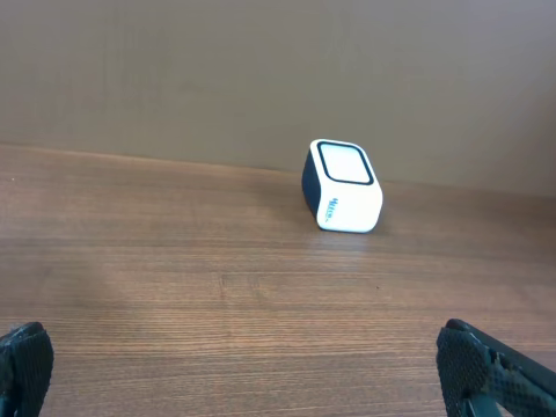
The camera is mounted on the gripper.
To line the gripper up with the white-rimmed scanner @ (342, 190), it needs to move 123 millimetres to the right.
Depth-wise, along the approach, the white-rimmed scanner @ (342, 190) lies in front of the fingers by 377 millimetres.
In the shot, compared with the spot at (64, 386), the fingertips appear higher.
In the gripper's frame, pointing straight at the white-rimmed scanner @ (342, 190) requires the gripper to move down.
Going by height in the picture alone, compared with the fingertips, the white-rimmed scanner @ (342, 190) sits higher.
